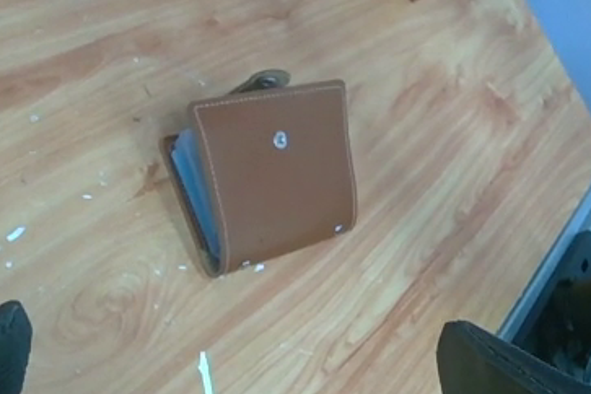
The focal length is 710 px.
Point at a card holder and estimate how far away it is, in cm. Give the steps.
Pixel: (261, 165)
Endpoints: (247, 91), (285, 253)
Size in pixels = √((285 − 247)² + (253 − 91)²) = 166 px
True size ≈ 8.1 cm
Depth = focal length × true size / size in pixels = 710 × 8.1 / 166 = 34.6 cm
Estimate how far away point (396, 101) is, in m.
0.481
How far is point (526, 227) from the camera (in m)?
0.540
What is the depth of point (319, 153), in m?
0.369
